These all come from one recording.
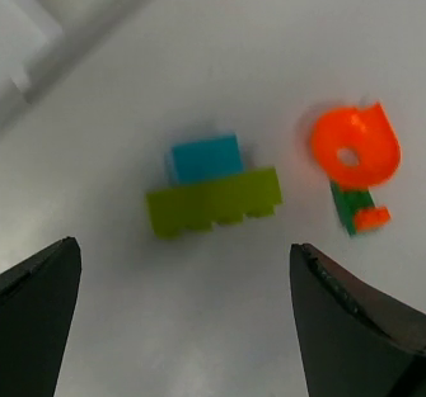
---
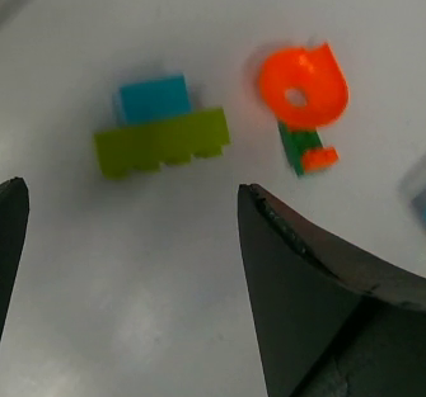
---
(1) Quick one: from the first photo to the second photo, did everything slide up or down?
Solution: up
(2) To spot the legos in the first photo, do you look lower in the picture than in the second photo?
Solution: yes
